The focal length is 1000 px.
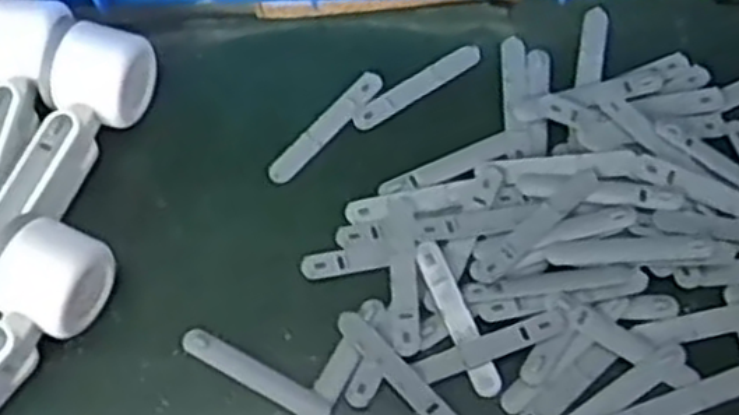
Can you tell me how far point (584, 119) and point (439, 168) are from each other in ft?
0.31

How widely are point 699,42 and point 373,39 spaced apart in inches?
8.39

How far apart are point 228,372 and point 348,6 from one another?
0.846ft

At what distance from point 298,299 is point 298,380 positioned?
0.160 ft

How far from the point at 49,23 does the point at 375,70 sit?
0.21m

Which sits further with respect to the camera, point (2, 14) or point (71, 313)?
point (2, 14)

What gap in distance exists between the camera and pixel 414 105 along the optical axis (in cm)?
64.9

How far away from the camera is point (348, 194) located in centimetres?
62.2

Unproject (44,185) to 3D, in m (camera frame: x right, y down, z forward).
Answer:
(-0.193, -0.013, 0.592)

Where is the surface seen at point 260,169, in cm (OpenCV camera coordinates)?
(-6.9, -2.4, 63.2)

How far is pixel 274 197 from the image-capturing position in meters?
0.62

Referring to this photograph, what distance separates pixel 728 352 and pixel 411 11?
294mm

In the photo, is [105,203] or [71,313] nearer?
[71,313]

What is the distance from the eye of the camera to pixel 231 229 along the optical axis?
609 mm

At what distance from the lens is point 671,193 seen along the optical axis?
604mm

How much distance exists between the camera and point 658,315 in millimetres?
579

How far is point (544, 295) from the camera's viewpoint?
57.9 cm

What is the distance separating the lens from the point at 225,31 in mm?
670

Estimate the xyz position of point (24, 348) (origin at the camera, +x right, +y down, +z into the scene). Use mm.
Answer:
(-193, 79, 557)

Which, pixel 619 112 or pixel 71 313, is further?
pixel 619 112

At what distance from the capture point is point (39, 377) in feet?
1.90
